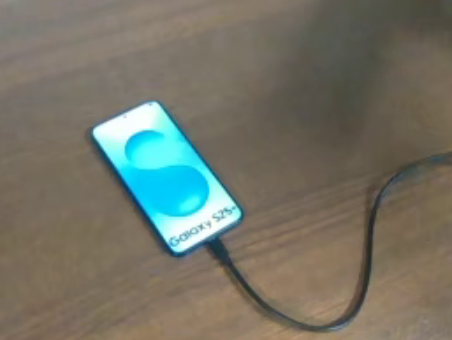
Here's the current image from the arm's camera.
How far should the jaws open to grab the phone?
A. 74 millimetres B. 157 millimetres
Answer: A
